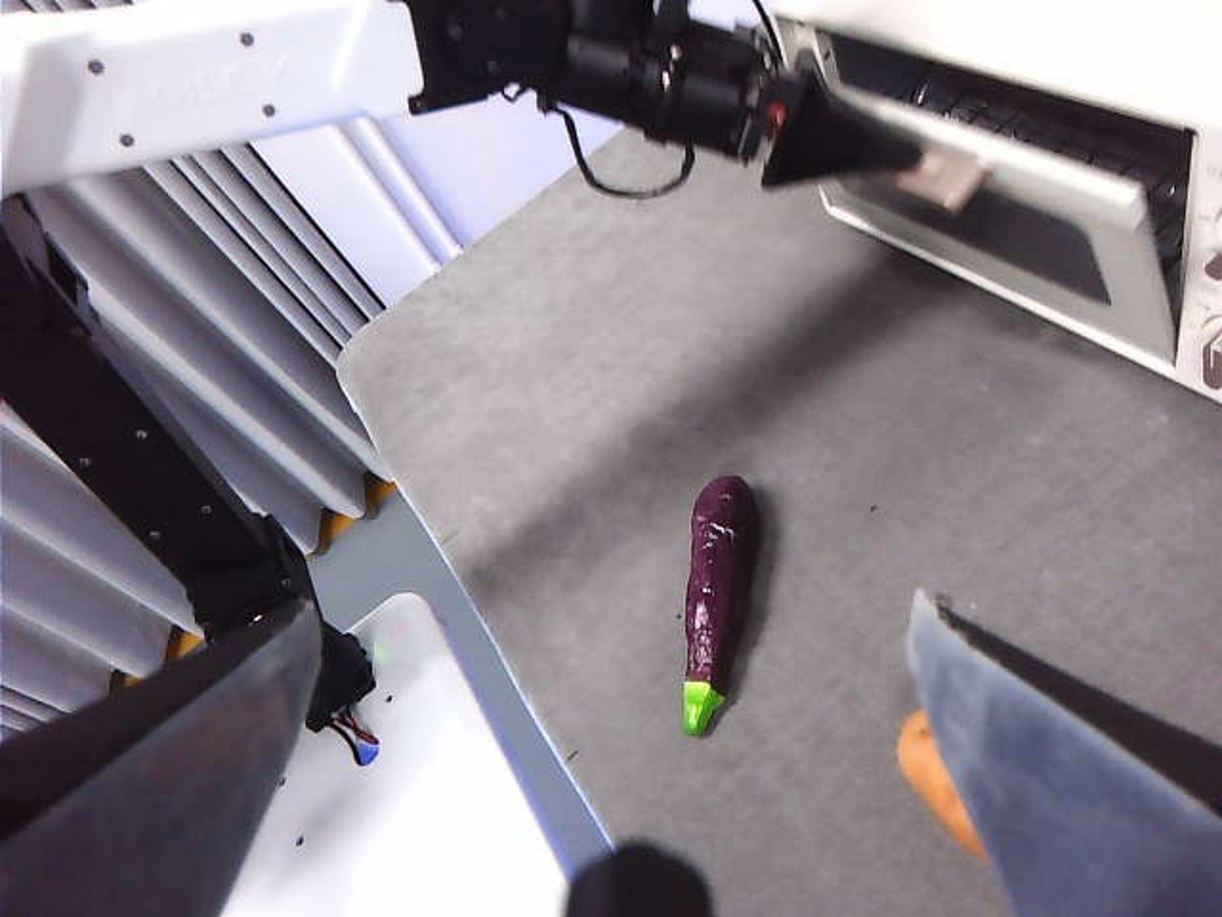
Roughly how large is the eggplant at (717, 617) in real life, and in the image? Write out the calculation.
Real size ~ 15.9 cm
Edge pixels: (708, 728), (730, 476)
Apparent size = sqrt((730 - 708)**2 + (728 - 476)**2) = 253 px
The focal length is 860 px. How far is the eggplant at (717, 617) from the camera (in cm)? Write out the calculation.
Distance = focal length * real size / apparent size = 860 * 15.9 / 253 = 54.0 cm
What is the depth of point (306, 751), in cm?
61.5
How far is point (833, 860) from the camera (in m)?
0.45
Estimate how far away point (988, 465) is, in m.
0.54
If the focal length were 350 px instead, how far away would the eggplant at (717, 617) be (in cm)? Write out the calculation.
Distance = focal length * real size / apparent size = 350 * 15.9 / 253 = 22.0 cm
